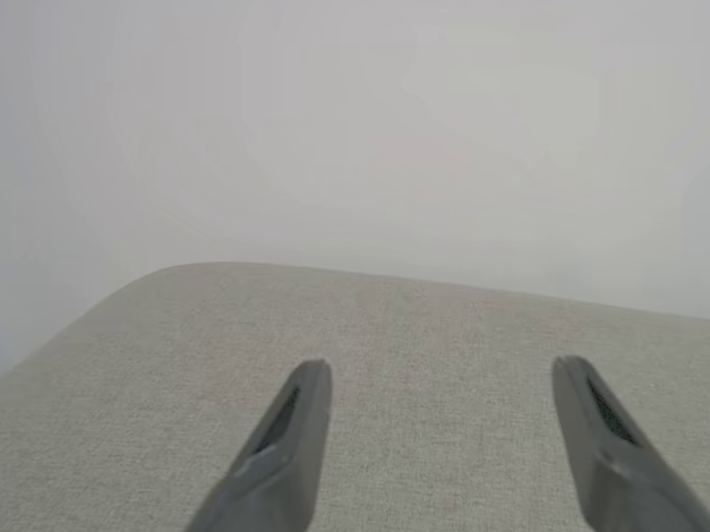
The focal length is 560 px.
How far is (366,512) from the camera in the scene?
0.279 m

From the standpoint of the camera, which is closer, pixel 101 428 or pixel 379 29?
pixel 101 428

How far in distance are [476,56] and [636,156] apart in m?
0.222

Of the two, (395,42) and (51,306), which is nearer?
(395,42)

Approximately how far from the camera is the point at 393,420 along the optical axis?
0.339m

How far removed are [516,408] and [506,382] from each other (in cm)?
2.9

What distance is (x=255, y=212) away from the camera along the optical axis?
28.94 inches

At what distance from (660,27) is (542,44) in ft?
0.415

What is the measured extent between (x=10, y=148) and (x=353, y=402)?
0.623 metres

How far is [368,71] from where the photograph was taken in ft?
2.103

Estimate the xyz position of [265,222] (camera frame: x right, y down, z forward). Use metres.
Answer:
(-0.111, -0.055, 0.739)

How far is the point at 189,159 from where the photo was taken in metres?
0.723

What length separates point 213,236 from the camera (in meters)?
0.759

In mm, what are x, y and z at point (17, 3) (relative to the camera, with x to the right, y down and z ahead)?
(-367, -288, 672)

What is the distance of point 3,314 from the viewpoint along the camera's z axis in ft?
2.856

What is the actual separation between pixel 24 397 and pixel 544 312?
0.392 meters

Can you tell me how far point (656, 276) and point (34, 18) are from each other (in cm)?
79.3

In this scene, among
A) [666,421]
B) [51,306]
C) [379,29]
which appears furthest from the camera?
[51,306]

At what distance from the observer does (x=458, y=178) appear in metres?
0.670

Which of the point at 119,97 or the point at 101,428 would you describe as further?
the point at 119,97

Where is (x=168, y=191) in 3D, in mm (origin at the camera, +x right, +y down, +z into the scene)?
(-230, -92, 746)

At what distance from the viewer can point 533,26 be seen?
1.919 ft

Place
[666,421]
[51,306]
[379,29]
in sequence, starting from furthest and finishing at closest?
[51,306] → [379,29] → [666,421]
